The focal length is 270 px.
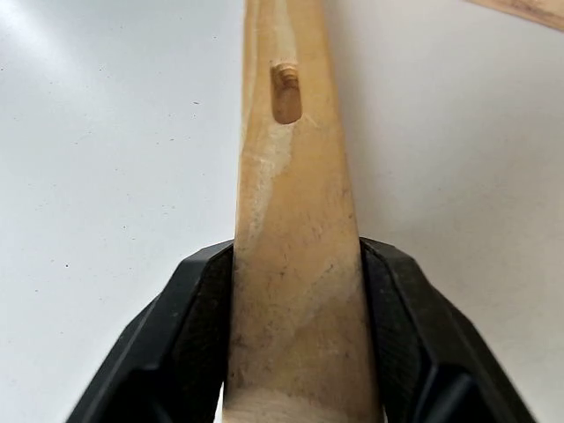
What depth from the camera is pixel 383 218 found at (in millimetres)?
106

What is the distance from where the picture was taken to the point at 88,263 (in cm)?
11.8

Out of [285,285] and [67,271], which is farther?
[67,271]

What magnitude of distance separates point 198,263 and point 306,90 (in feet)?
0.236

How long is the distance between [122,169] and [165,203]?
0.034 meters

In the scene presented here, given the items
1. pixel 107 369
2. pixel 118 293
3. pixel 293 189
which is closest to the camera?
pixel 107 369

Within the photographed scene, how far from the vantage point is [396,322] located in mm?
61

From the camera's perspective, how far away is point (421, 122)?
4.77 inches

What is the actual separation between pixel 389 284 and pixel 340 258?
1.5 centimetres

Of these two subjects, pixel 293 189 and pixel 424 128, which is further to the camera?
pixel 424 128

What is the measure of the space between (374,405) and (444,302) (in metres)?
0.030

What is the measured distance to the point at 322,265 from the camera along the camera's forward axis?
0.244ft

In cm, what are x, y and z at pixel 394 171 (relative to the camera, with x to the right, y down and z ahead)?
(4.5, -2.4, 11.4)

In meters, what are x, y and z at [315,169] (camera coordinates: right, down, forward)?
(0.008, -0.019, 0.087)

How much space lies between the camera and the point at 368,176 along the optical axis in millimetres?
114

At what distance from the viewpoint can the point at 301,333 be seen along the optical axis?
0.068 metres

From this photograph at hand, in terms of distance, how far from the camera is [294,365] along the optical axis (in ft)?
0.218

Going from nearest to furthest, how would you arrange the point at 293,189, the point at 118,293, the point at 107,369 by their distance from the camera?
the point at 107,369, the point at 293,189, the point at 118,293

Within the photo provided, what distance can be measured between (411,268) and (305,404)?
4.2cm

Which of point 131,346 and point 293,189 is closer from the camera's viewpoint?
point 131,346

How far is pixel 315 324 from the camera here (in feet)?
0.226

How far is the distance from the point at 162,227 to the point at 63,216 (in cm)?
5.5

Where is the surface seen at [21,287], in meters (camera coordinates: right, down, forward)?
(-0.120, 0.027, 0.118)
